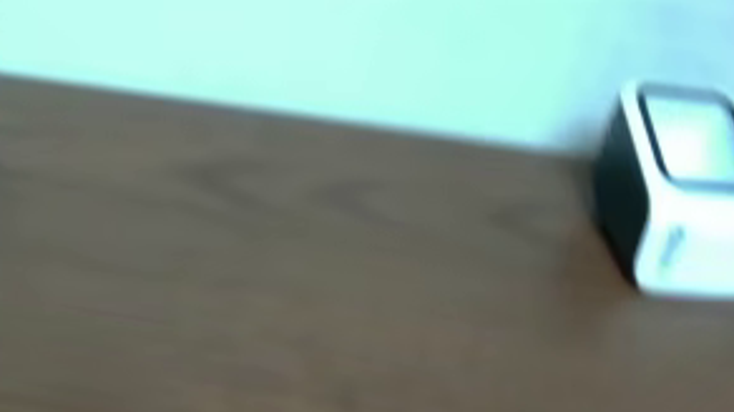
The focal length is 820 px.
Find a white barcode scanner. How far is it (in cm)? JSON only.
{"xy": [684, 192], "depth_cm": 47.4}
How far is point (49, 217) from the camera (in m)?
0.469
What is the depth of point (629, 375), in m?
0.442
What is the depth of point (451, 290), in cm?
47.5
